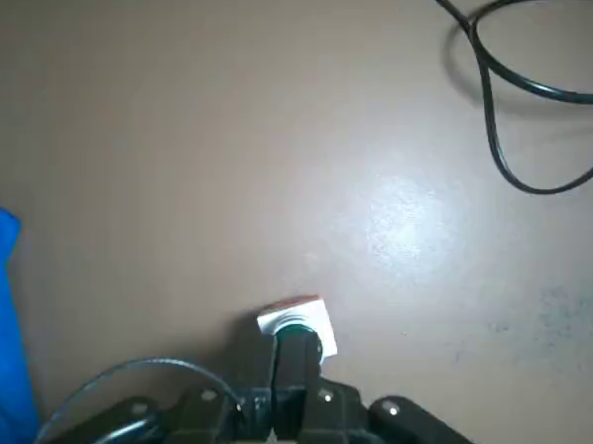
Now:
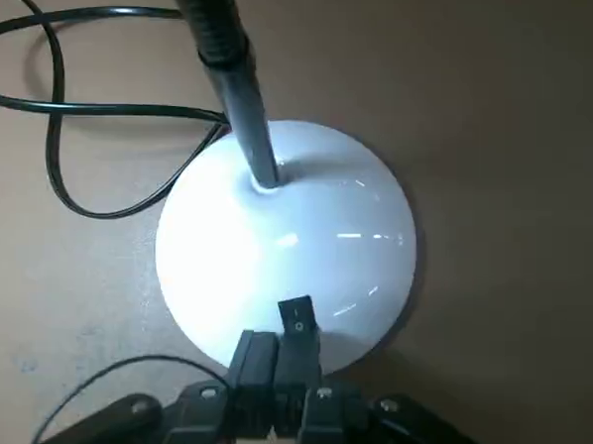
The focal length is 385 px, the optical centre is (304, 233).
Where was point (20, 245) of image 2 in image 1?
[477, 224]
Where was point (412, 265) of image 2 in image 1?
out of view
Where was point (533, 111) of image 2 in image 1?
out of view
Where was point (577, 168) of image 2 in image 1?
out of view
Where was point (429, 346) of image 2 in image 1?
out of view
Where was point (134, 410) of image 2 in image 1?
on the gripper
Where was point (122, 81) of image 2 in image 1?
[541, 65]
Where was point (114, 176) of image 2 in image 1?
[551, 155]
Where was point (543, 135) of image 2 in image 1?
out of view
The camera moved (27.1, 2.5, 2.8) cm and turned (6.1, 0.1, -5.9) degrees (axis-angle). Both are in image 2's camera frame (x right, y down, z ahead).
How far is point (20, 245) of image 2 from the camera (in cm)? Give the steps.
Same point in image 1: (477, 224)
Lens distortion: small
Corrected for the turn = (477, 224) rotated by (-6.1, -0.1, 5.9) degrees = (475, 283)
Parallax in x = 475 - 20 = 455 px
Pixels from centre = 475 - 304 = 171 px
Depth = (focal length * move right - pixels from centre * move ahead) / parallax = (385 * 27.1 - 171 * 2.8) / 455 = (10433.5 - 478.8) / 455 = 9954.7 / 455 = 21.9 cm
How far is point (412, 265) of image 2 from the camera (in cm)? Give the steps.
Same point in image 1: out of view, so can't triangulate
Depth ≈ 20.4 cm
